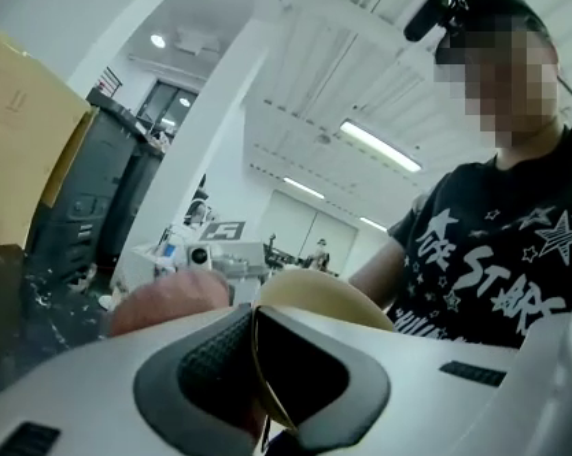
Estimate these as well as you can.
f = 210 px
| the bowl near (321, 292) depth (mm) | 159 |
| point (179, 192) range from camera (mm) | 1164 |
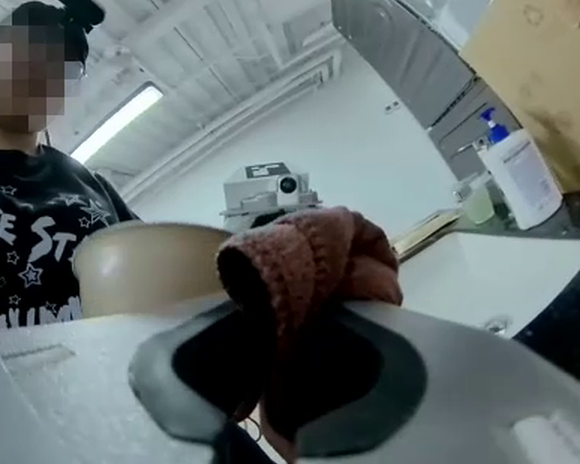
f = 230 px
| point (98, 63) depth (mm) | 1087 |
| point (303, 47) range from camera (mm) | 1785 |
